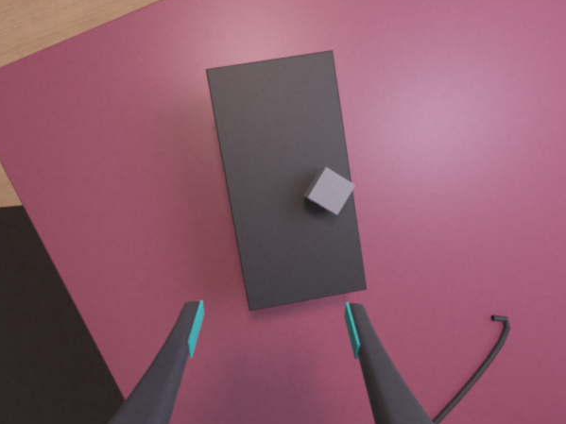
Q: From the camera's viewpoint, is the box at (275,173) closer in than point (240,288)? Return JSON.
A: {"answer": true}
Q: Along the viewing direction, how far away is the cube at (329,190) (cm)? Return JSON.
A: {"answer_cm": 20.1}
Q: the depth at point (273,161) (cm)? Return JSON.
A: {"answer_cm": 21.7}
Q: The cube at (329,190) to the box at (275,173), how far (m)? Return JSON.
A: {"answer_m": 0.037}
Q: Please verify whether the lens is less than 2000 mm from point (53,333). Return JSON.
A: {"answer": true}
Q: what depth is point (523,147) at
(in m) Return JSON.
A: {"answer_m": 0.291}
